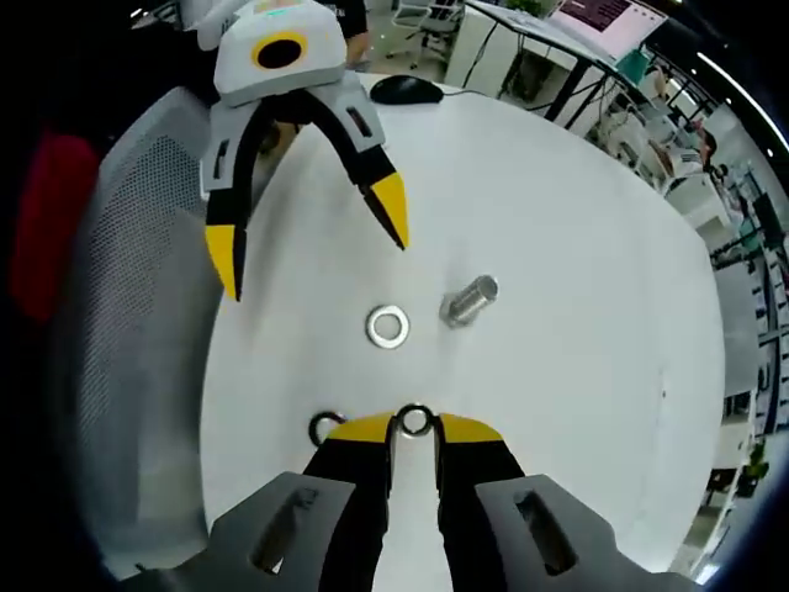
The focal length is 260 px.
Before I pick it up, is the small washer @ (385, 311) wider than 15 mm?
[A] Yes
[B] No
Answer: A
